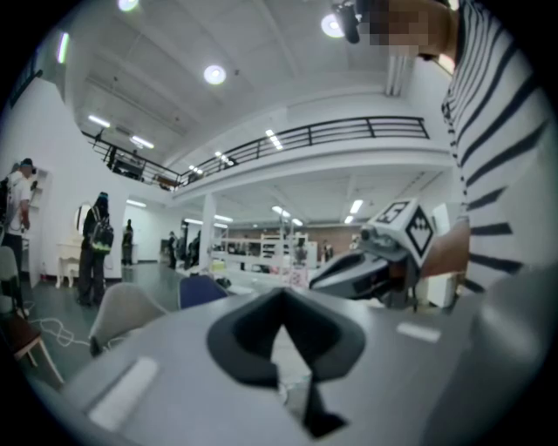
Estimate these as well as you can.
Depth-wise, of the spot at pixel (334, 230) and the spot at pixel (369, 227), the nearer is the spot at pixel (369, 227).
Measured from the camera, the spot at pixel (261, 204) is four hundred seventy-two centimetres away.
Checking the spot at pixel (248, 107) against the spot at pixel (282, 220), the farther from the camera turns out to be the spot at pixel (248, 107).
